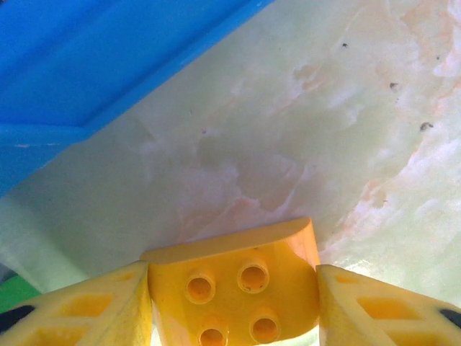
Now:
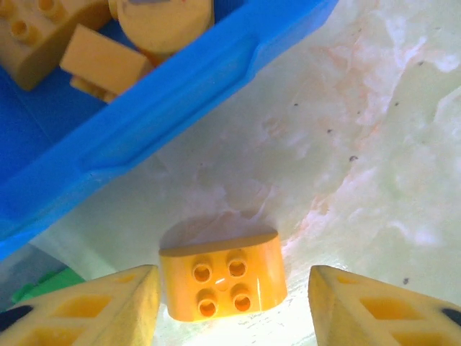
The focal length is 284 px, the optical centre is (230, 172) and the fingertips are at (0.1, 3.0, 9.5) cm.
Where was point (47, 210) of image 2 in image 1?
out of view
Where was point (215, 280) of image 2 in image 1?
[223, 297]
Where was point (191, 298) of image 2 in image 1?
[188, 323]
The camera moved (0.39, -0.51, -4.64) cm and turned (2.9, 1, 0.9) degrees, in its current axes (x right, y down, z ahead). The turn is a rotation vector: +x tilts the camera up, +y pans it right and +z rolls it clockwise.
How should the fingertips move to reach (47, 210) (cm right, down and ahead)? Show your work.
Same point in image 1: out of view, so can't triangulate
Depth by eye: about 9.9 cm
Right of the camera = (x - centre x) * depth / focal length = (47 - 230) * 9.9 / 284 = -6.4 cm
Down from the camera = (y - centre y) * depth / focal length = (210 - 172) * 9.9 / 284 = 1.3 cm
From the fingertips = (right, down, depth) - fingertips = (-6.4, 1.3, 9.9) - (0.1, 3.0, 9.5) = (-6.5, -1.7, 0.4) cm
Is that point where the fingertips would close? no
